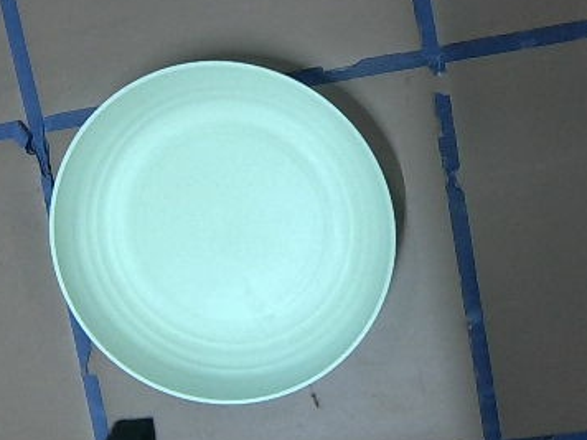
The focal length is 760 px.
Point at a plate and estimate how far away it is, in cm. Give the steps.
Pixel: (225, 216)
Edges: (50, 232), (394, 232)
Span in the image = 394 - 50 = 344 px
Real span ~ 19.9 cm
Distance = focal length * real span / span in the image = 760 * 19.9 / 344 = 44.0 cm
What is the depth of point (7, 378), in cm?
48.7
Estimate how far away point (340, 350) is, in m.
0.436
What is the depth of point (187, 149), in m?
0.452
